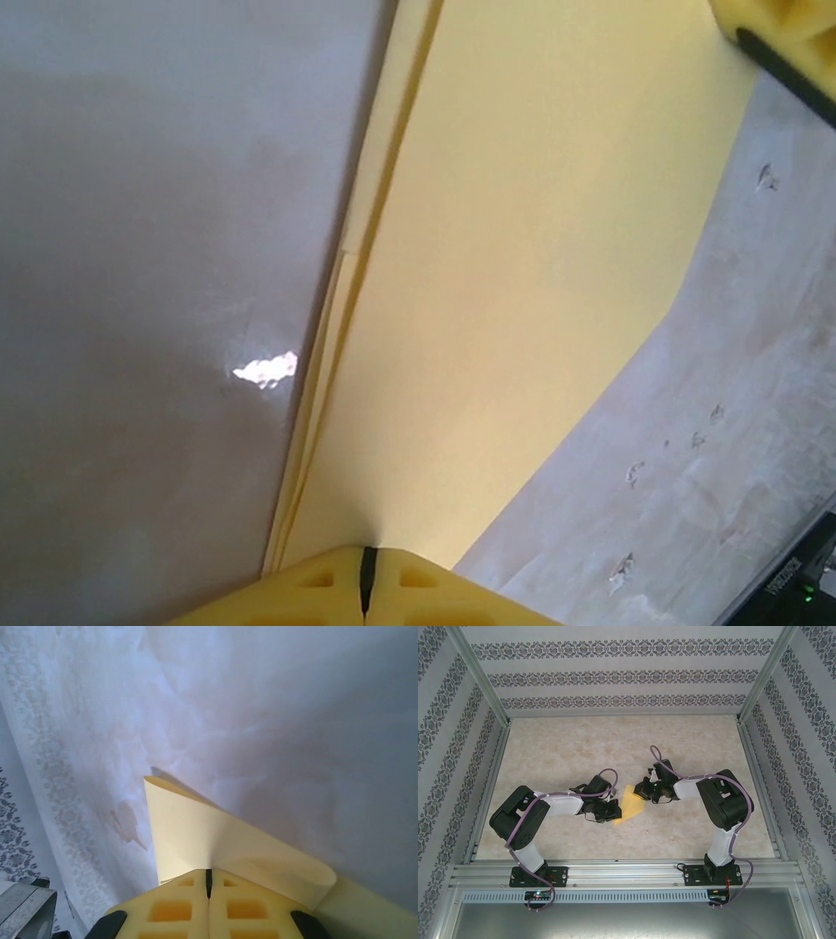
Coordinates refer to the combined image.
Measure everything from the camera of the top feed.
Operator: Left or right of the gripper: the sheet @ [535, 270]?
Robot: Right
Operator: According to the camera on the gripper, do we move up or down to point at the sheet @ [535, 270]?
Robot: Up
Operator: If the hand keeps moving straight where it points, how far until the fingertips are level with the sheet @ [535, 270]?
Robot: About 23 millimeters
